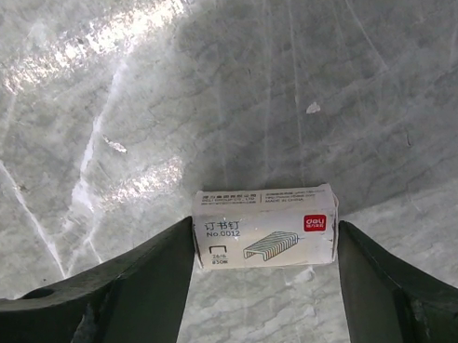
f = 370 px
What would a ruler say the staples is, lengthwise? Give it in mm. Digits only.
55
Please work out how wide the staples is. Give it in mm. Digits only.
31
